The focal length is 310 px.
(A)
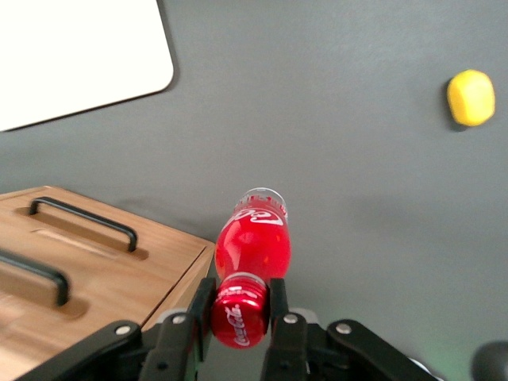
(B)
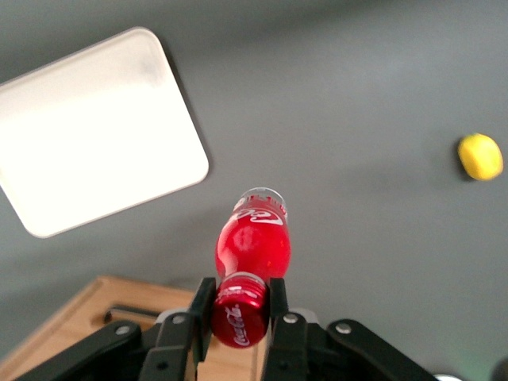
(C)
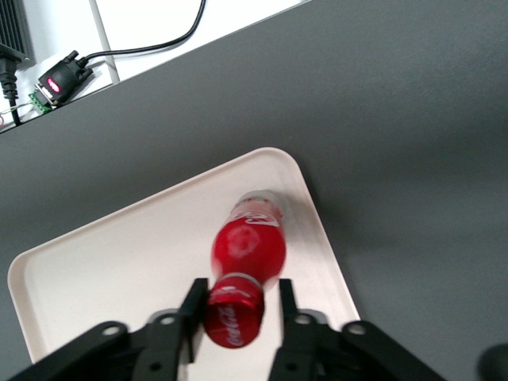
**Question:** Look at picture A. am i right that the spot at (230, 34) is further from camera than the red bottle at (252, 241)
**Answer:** yes

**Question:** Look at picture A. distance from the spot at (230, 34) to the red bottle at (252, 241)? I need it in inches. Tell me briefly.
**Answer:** Just about 16.1 inches.

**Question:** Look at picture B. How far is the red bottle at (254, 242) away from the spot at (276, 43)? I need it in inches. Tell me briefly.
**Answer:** ~16.3 inches

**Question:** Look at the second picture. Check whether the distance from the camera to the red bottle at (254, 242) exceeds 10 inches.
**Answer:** no

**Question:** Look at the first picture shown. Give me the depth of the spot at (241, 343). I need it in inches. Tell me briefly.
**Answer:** Roughly 5.5 inches from the viewpoint.

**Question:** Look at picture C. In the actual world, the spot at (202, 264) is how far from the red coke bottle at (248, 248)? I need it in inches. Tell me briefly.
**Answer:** 6.5 inches

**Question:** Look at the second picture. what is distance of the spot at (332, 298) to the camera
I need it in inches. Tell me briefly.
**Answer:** Looks like 24.1 inches.

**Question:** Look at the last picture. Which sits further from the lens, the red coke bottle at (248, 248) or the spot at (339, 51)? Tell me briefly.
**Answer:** The spot at (339, 51) is further away.

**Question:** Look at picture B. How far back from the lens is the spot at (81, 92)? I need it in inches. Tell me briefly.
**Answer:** Its depth is about 20.3 inches.

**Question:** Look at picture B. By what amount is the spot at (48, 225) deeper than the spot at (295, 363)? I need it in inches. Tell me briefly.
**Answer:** by 19.6 inches

